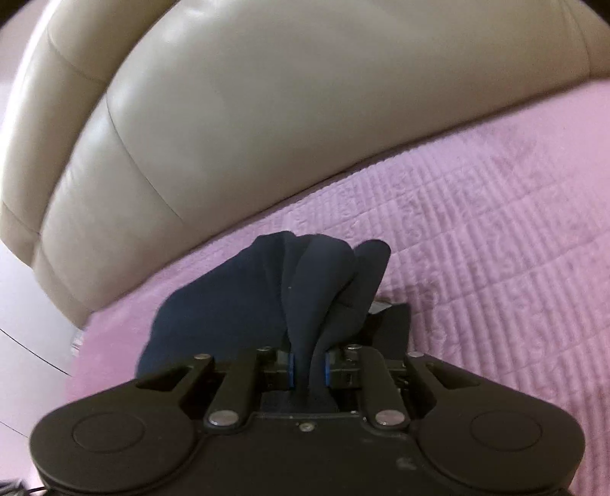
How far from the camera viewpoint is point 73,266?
57.8 centimetres

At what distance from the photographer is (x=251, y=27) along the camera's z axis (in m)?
0.233

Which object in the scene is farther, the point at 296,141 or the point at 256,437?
the point at 296,141

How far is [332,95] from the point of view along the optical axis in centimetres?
28.7

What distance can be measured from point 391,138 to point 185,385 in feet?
1.128

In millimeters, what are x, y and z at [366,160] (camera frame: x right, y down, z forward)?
(72, -138, 348)

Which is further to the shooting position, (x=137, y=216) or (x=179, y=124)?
(x=137, y=216)

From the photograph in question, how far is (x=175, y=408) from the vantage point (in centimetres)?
5.4

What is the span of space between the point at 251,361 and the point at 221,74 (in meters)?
0.339

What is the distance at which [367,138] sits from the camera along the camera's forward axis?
1.061 feet

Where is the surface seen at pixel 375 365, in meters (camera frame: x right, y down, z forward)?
(0.019, 0.030, 0.081)

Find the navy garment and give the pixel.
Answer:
(267, 290)

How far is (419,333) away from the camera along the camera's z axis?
17.5 centimetres

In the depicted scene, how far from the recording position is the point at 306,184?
0.380 m

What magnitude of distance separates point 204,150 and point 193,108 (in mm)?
63

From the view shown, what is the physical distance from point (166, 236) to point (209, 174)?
173 mm

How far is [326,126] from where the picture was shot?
317mm
